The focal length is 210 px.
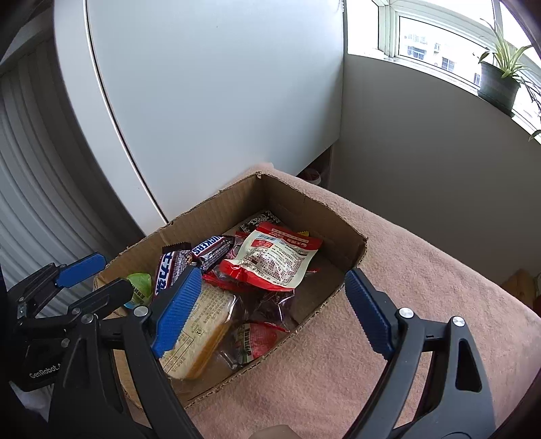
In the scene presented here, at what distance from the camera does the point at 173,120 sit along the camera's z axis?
0.23 meters

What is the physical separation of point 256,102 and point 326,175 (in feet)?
1.77

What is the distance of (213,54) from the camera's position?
22.0cm

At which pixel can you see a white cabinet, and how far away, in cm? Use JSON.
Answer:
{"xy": [220, 101], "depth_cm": 27.5}

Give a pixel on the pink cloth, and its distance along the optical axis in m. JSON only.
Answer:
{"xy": [423, 270], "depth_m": 0.207}

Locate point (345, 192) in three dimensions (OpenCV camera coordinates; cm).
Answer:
(30.4, -8.5, 82.1)

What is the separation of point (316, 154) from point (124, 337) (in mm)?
626

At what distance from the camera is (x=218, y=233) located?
0.880ft

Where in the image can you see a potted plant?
[497, 84]

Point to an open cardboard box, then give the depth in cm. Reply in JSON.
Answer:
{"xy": [216, 209], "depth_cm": 24.9}

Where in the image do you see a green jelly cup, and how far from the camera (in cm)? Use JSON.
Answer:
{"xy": [140, 287], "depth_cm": 19.7}

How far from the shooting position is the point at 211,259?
0.21 m

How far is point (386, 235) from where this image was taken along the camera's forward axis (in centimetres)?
25.0

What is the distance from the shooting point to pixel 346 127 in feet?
2.10

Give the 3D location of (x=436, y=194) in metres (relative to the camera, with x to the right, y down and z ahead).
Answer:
(0.551, -0.062, 0.535)

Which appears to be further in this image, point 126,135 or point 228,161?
point 228,161

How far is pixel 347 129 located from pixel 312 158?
0.19 meters

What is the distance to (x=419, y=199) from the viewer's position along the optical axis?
0.59m

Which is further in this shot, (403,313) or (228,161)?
(228,161)

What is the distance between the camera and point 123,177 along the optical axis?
0.663ft

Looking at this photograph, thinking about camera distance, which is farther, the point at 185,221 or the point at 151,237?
the point at 185,221

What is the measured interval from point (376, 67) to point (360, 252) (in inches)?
22.44
